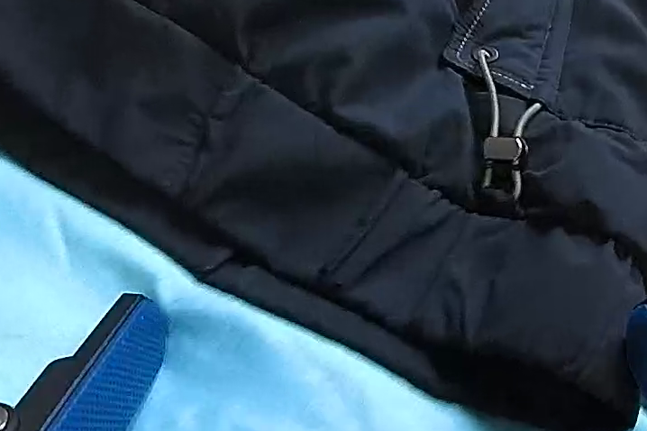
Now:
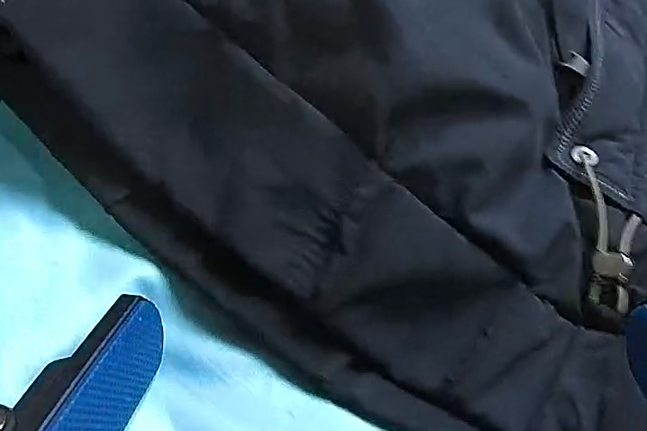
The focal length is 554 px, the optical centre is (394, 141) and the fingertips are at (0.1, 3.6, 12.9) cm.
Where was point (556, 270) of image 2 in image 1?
[444, 158]
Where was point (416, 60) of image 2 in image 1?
out of view
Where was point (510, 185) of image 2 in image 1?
[388, 79]
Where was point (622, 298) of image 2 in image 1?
[518, 184]
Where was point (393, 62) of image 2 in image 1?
out of view
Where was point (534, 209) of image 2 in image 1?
[420, 102]
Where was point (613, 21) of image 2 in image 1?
out of view
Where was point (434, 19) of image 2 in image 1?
out of view
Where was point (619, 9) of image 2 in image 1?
out of view
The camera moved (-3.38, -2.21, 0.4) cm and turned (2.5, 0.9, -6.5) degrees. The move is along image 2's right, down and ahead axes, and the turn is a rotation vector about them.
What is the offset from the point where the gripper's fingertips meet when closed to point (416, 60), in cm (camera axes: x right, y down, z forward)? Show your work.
In image 1: out of view, so can't triangulate
Depth by eye ≈ 13.9 cm
Right of the camera = (x − centre x) × depth / focal length = (416 − 394) × 13.9 / 554 = 0.6 cm
Down from the camera = (y − centre y) × depth / focal length = (60 − 141) × 13.9 / 554 = -2.0 cm
From the fingertips = (right, down, depth) − fingertips = (0.6, -2.0, 13.9) − (0.1, 3.6, 12.9) = (0.5, -5.6, 1.0) cm
Is that point where the fingertips would close? no
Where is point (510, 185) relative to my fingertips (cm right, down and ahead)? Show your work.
In image 1: (388, 79)
Lens distortion: small
With the camera's turn undone = (388, 79) rotated by (-2.5, -0.9, 6.5) degrees = (385, 103)
Disparity in x = 385 − 510 = -125 px
Pixels from centre = 385 − 394 = -9 px
Depth = (focal length × move right − pixels from centre × move ahead) / disparity = (554 × (-3.38) − (-9) × 0.4) / (-125) = (-1872.52 − (-3.6)) / (-125) = -1868.92 / (-125) = 15.0 cm
Right of the camera = (x − centre x) × depth / focal length = (510 − 394) × 15.0 / 554 = 3.1 cm
Down from the camera = (y − centre y) × depth / focal length = (185 − 141) × 15.0 / 554 = 1.2 cm
From the fingertips = (right, down, depth) − fingertips = (3.1, 1.2, 15.0) − (0.1, 3.6, 12.9) = (3.0, -2.4, 2.1) cm
Is that point where the fingertips would close? no
